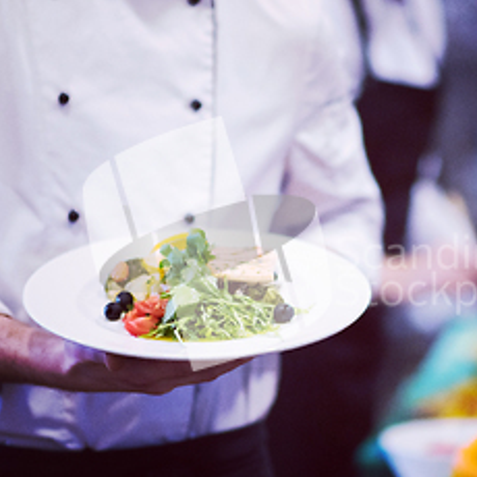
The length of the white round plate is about 28 centimetres.
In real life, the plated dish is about 29 centimetres long.
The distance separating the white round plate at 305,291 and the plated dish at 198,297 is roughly 10 centimetres.
